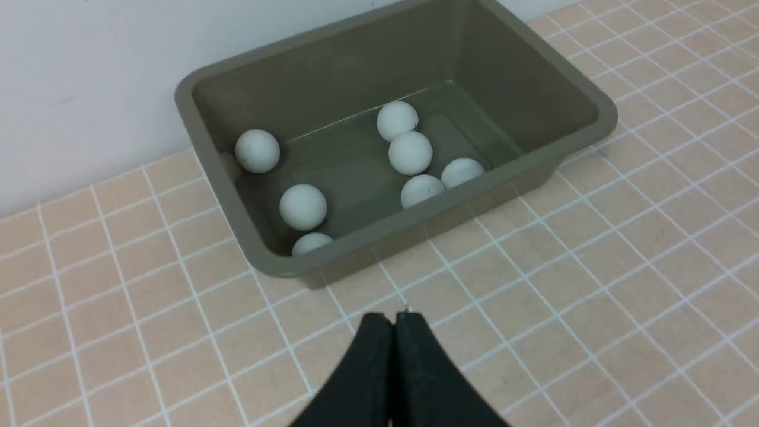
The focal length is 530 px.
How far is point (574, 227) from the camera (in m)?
0.470
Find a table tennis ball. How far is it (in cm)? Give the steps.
Location: (301, 202)
Endpoints: (286, 190), (319, 223)
Apparent span = √((319 - 286)² + (223 - 190)²) = 47 px
Actual span ≈ 4.1 cm
Distance = focal length × actual span / apparent span = 530 × 4.1 / 47 = 46.2 cm
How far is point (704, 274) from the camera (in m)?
0.438
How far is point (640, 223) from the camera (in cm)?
47.1
